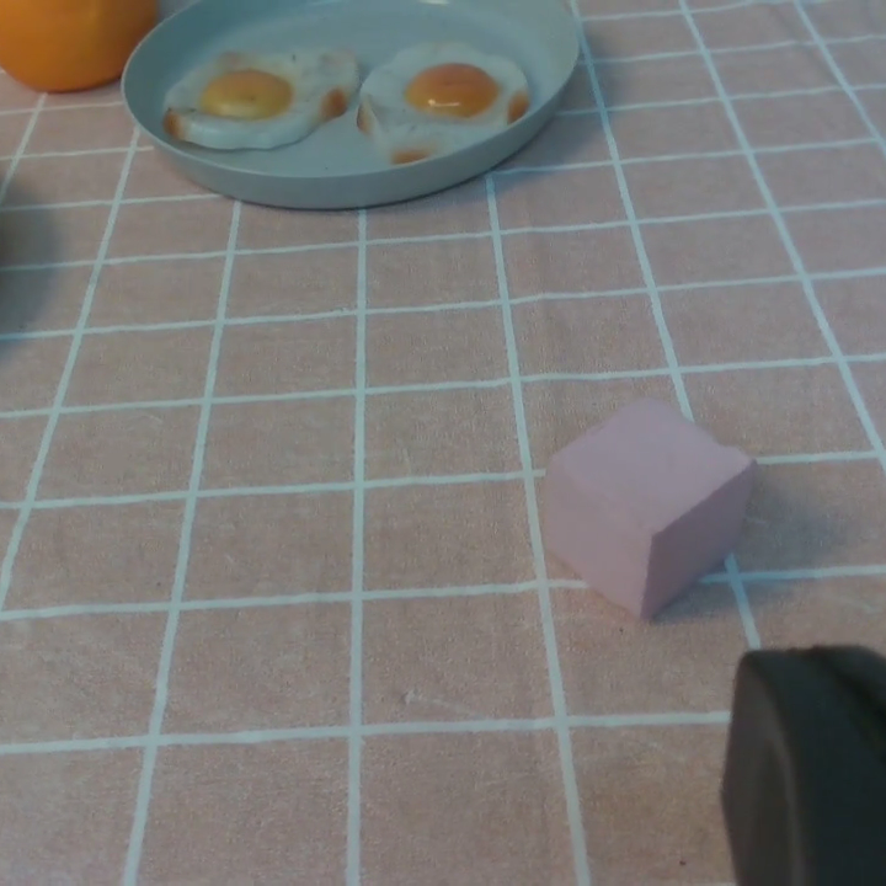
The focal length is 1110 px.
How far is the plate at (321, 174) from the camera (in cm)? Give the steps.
Physical size ≈ 17.7 cm
Opposite edges: (127, 104), (558, 104)
Apparent size = 558 - 127 = 431 px
Distance = focal length * physical size / apparent size = 1110 * 17.7 / 431 = 45.6 cm
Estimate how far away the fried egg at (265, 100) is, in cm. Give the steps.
Physical size ≈ 8.0 cm
Opposite edges: (166, 105), (354, 96)
Apparent size = sqrt((354 - 166)^2 + (105 - 96)^2) = 188 px
Distance = focal length * physical size / apparent size = 1110 * 8.0 / 188 = 47.2 cm
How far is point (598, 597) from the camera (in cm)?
28.3
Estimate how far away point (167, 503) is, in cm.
32.0
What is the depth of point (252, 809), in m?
0.250
